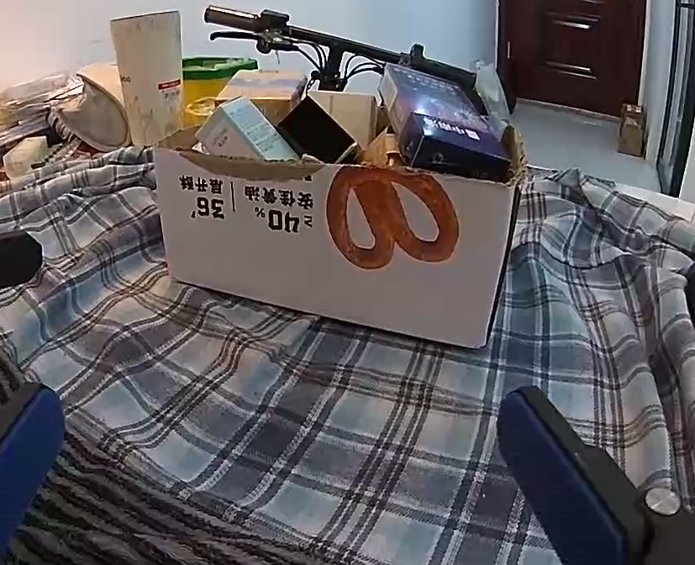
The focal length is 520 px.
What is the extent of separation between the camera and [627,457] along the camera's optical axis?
0.211m

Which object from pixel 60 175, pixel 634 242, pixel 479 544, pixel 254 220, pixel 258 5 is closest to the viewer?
pixel 479 544

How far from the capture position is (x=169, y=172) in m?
0.292

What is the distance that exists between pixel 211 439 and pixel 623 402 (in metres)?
0.209

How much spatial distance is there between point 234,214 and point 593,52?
4009 millimetres

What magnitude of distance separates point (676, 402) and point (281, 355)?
211 mm

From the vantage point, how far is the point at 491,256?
0.802 ft

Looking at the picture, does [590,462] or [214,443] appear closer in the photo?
[590,462]

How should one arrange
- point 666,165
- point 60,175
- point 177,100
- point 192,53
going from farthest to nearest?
point 666,165 → point 192,53 → point 177,100 → point 60,175

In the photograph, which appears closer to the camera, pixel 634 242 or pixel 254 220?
pixel 254 220

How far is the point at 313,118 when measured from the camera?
10.99 inches

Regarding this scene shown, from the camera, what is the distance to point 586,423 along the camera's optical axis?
0.234m

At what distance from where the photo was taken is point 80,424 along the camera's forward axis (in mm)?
210

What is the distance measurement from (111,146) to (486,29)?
11.496 ft

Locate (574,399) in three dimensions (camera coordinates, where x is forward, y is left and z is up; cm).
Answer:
(24.7, -11.9, -6.2)

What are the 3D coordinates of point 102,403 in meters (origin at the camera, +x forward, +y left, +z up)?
(0.225, 0.116, -0.061)

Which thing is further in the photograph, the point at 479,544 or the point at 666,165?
the point at 666,165

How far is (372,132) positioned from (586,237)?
0.205 meters

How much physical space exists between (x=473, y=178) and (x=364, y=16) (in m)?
1.777

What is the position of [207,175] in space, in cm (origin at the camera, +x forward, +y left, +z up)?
(28.2, 7.9, 6.1)

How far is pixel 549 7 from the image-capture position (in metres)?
3.332

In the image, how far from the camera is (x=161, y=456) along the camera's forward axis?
210 millimetres

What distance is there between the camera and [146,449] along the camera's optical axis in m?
0.210
